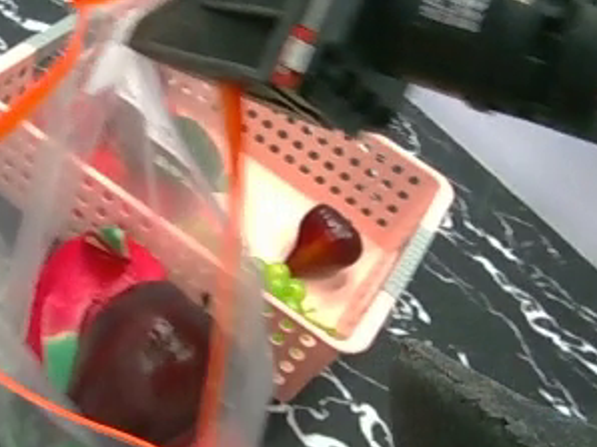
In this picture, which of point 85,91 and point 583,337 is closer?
point 85,91

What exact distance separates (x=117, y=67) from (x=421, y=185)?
355 mm

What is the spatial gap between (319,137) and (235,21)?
34.9cm

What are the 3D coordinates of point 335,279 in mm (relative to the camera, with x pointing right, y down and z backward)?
(26, 42, -596)

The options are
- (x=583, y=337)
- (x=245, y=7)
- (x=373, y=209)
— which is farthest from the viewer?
(x=583, y=337)

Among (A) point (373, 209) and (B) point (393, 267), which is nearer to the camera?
(B) point (393, 267)

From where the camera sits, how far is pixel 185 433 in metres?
0.335

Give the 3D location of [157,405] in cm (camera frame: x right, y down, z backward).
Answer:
(-6.1, 7.9, -33.1)

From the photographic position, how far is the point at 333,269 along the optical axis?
57.9 centimetres

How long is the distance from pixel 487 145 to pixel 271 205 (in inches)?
11.92

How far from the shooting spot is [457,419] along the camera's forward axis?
11.7 cm

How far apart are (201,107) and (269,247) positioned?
29.4cm

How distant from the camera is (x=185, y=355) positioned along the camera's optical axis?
34.4cm

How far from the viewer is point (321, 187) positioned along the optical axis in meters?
0.646

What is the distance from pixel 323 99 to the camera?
10.37 inches

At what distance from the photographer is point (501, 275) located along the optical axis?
0.704 metres

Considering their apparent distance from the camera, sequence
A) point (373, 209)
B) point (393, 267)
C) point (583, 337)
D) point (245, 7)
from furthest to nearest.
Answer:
point (583, 337)
point (373, 209)
point (393, 267)
point (245, 7)

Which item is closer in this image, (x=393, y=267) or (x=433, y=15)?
(x=433, y=15)

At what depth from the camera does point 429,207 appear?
0.579m

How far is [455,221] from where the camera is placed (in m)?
0.726

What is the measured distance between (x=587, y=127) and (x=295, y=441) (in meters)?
0.317

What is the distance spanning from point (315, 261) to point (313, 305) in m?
0.032

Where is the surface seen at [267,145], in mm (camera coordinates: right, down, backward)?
(-27, -63, -648)
